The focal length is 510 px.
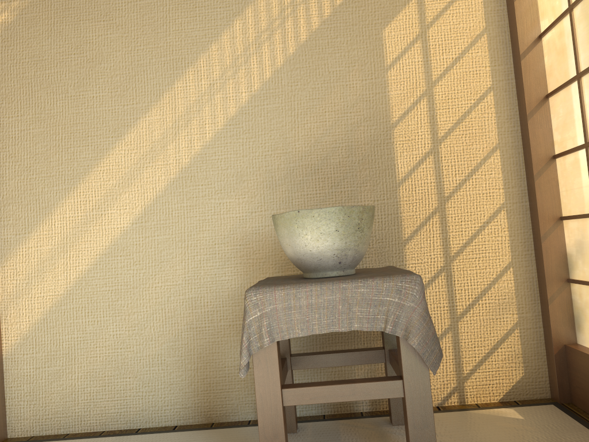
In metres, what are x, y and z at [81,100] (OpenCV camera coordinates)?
(-0.94, -0.53, 2.26)

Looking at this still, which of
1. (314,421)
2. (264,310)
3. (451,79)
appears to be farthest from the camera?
(451,79)

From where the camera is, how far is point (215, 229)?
2.20 meters

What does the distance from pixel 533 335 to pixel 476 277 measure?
1.09 ft

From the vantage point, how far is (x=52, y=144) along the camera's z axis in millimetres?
2258

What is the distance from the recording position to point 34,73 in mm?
2278

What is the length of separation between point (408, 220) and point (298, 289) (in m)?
0.83

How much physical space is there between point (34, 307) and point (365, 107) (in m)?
1.68

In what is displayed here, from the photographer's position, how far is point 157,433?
6.78 feet

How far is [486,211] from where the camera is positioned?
2.15m

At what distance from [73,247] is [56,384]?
596 millimetres

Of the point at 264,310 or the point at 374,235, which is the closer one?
the point at 264,310

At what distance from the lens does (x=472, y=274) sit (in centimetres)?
214

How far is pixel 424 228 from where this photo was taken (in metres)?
2.16

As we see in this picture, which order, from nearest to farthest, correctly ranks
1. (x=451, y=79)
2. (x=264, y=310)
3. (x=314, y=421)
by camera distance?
(x=264, y=310)
(x=314, y=421)
(x=451, y=79)

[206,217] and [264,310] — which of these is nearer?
[264,310]

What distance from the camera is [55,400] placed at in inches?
86.8

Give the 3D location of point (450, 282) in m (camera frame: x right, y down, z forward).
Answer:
(0.65, 0.26, 2.14)

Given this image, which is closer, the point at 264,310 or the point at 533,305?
the point at 264,310

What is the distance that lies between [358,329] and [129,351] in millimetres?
1166

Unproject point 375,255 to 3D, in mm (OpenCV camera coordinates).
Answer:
(342, 147, 2161)

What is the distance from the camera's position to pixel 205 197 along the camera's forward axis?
2.21m

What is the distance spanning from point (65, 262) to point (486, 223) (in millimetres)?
1817
